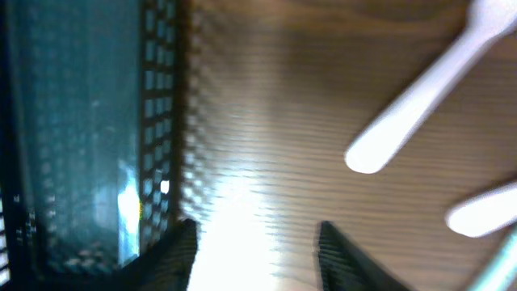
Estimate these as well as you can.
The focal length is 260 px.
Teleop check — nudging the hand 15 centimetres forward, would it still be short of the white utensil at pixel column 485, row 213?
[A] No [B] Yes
A
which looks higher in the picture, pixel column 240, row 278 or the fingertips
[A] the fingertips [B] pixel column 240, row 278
A
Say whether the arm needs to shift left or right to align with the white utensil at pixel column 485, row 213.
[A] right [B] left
A
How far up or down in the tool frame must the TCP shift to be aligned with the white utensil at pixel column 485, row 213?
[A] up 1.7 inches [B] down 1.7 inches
B
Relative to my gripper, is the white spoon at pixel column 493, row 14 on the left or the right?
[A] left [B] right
B
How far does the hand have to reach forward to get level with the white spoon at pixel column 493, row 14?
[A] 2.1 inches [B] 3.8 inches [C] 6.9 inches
B
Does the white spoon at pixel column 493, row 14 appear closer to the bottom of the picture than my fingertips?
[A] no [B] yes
A
